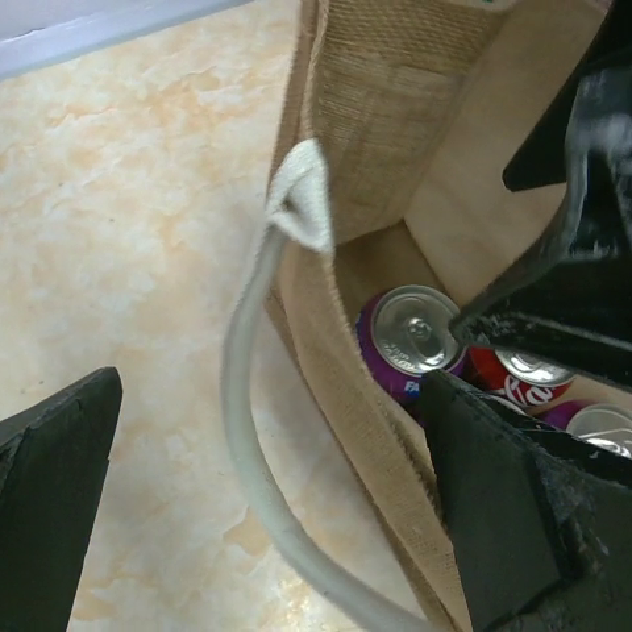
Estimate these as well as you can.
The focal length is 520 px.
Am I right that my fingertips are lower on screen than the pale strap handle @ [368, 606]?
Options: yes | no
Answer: no
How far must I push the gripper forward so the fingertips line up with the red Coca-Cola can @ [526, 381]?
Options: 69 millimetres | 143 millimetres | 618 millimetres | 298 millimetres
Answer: 69 millimetres
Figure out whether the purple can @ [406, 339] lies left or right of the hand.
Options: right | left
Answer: right
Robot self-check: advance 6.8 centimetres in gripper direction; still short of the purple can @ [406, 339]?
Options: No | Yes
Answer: Yes
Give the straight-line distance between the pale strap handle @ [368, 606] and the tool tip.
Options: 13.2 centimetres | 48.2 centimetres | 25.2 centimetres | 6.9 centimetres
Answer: 25.2 centimetres
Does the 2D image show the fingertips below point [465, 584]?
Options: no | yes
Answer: no
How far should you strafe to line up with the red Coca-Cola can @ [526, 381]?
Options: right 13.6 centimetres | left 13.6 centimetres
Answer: right 13.6 centimetres
